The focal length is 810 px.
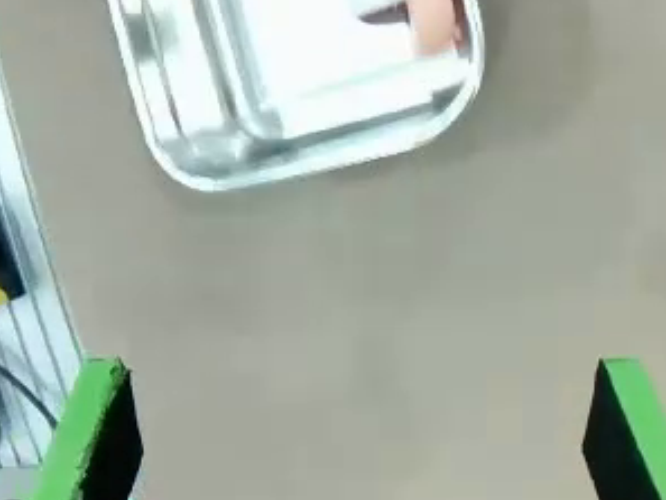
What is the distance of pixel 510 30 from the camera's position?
277 millimetres

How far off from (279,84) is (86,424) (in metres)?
0.213

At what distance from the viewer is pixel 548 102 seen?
27.8 cm

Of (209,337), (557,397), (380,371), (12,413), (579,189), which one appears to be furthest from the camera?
(12,413)

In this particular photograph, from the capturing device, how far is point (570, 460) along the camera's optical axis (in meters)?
0.308

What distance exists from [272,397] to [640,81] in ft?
0.664

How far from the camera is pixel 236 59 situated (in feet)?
1.038

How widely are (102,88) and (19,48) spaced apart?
5.5 cm

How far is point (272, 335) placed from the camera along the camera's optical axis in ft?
1.139

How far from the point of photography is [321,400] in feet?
1.132

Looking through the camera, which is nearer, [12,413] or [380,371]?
[380,371]

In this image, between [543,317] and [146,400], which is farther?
[146,400]

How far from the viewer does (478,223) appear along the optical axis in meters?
0.299

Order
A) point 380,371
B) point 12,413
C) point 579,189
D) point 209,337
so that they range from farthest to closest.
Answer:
point 12,413 → point 209,337 → point 380,371 → point 579,189

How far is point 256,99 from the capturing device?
0.318 m

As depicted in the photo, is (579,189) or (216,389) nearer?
(579,189)

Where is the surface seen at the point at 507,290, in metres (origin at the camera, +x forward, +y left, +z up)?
(0.301, -0.065, -0.016)

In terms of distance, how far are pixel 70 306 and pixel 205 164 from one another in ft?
0.478

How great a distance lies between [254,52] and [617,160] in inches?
5.75

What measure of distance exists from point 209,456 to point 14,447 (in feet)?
1.167

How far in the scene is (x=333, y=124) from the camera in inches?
12.00

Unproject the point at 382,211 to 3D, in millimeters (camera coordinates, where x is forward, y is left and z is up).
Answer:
(313, -19, 15)

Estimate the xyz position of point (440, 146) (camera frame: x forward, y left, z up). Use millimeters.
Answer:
(298, -40, 38)
